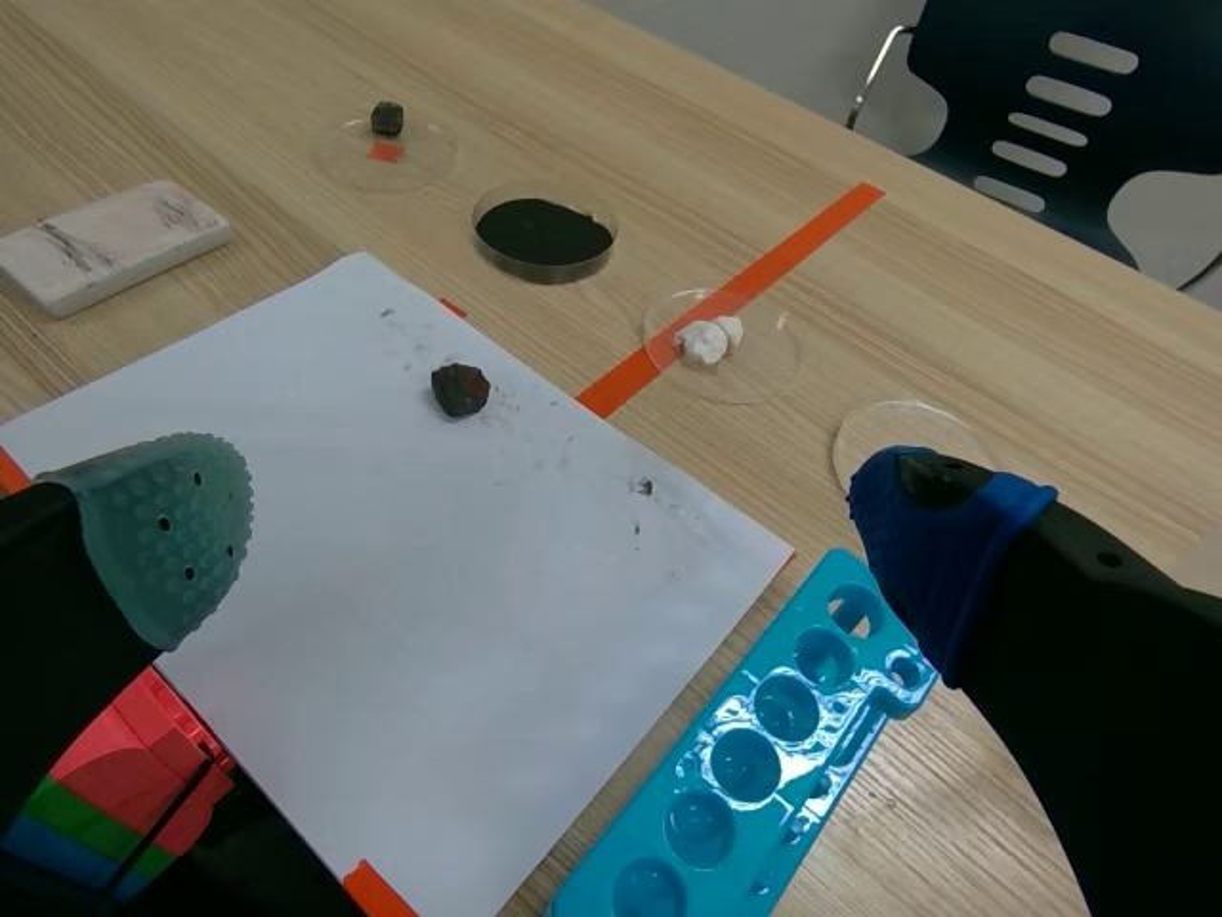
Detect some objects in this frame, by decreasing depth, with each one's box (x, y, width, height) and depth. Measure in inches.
- black chair: [846, 0, 376, 267], 40.2 in
- black rock: [370, 101, 35, 37], 19.4 in
- clear petri dish: [315, 109, 143, 84], 19.2 in
- petri dish with black powder: [474, 180, 145, 105], 18.1 in
- clear petri dish: [642, 288, 160, 117], 16.4 in
- clear petri dish: [832, 399, 163, 94], 15.5 in
- black rock: [432, 363, 59, 55], 14.0 in
- white paper sheet: [0, 254, 790, 663], 12.0 in

